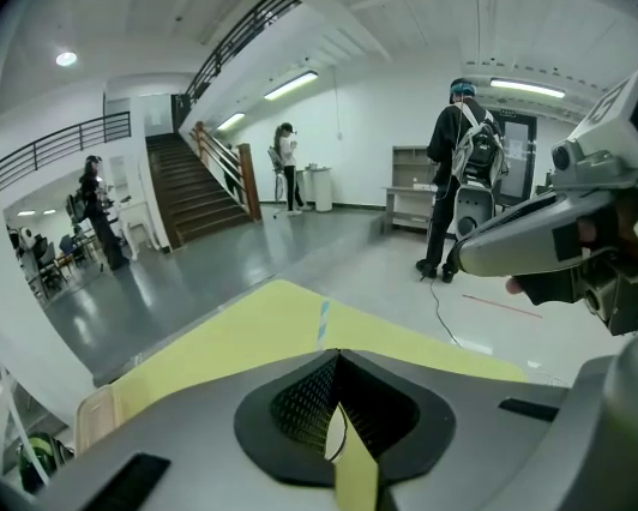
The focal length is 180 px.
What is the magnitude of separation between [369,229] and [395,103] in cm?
192.5

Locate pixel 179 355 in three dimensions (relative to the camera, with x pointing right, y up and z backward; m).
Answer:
(-0.293, -0.203, -0.298)

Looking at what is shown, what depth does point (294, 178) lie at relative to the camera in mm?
2857

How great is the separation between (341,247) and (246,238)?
120.6 cm

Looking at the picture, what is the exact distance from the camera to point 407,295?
1.387 m

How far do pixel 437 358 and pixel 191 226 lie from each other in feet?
10.379

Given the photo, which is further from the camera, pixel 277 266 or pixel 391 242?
pixel 391 242

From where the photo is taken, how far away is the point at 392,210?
258.1 centimetres

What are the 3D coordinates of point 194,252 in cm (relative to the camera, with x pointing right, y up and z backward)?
(-148.8, 4.0, -197.0)

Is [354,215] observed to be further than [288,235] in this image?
Yes

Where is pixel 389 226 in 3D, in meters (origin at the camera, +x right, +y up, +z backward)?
(1.083, 0.463, -2.655)

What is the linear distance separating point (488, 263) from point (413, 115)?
9.761ft

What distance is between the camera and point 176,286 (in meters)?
1.347

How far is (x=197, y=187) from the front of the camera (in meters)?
3.036

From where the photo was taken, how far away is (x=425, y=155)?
2026 millimetres

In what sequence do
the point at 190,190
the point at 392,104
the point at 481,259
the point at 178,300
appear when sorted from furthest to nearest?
1. the point at 190,190
2. the point at 392,104
3. the point at 178,300
4. the point at 481,259

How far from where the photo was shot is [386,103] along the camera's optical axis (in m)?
2.089

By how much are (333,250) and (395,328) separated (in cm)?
153.7

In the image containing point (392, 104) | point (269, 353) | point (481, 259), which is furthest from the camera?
point (392, 104)

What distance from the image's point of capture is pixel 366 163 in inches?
105.78

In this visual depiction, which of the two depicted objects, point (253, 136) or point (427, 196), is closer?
point (427, 196)

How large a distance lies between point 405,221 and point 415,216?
0.192 meters

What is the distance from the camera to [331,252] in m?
1.825
